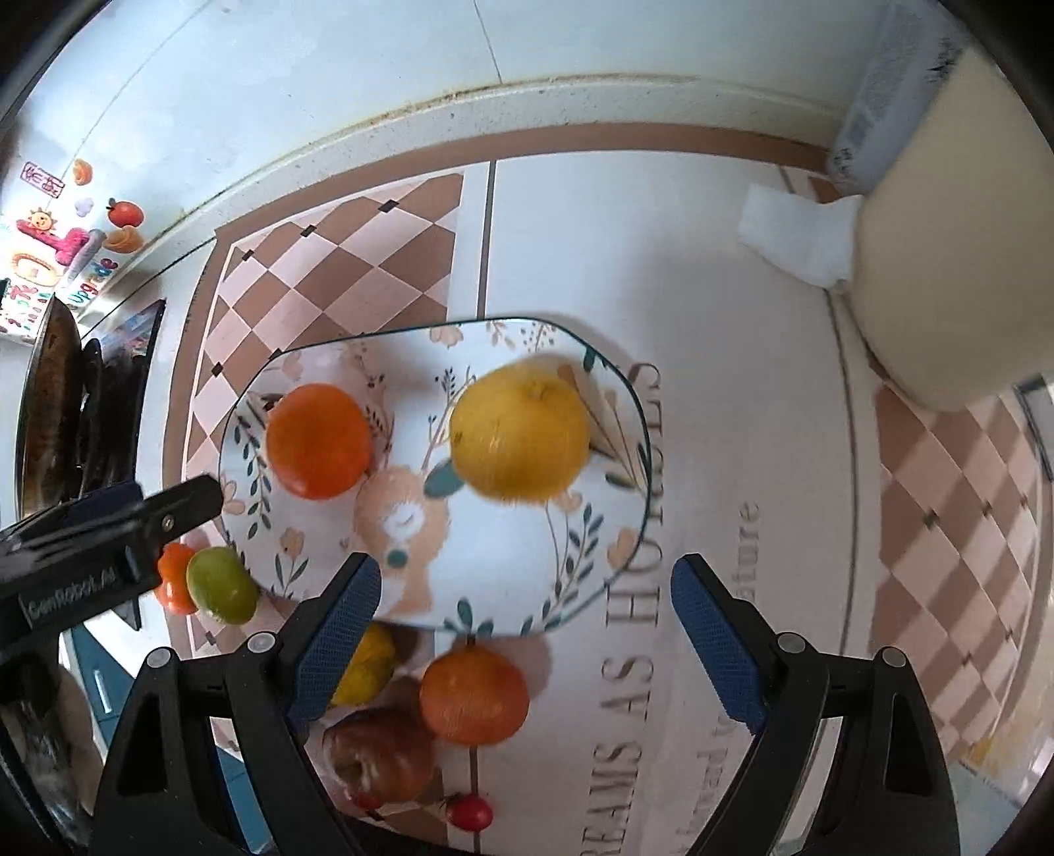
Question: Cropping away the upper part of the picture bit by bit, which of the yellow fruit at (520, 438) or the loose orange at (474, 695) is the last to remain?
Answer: The loose orange.

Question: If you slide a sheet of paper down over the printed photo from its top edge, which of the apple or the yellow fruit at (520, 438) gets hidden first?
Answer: The yellow fruit.

